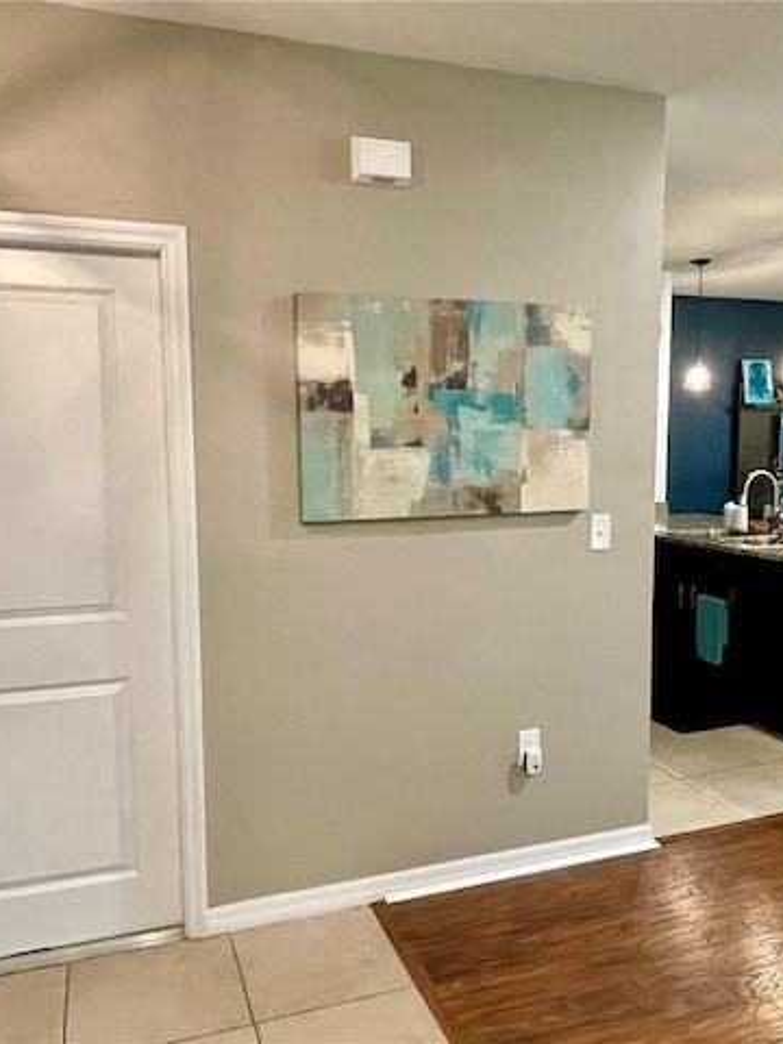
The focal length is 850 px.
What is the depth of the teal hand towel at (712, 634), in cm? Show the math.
Edges: (712, 595), (712, 666)
Actual size ≈ 34.8 cm
Size in the image = 666 − 595 = 71 px
Depth = focal length × actual size ÷ size in the image = 850 × 34.8 ÷ 71 = 416.6 cm
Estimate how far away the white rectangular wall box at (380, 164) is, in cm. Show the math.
Edges: (349, 161), (412, 161)
Actual size ≈ 18.0 cm
Size in the image = 412 − 349 = 63 px
Depth = focal length × actual size ÷ size in the image = 850 × 18.0 ÷ 63 = 242.9 cm
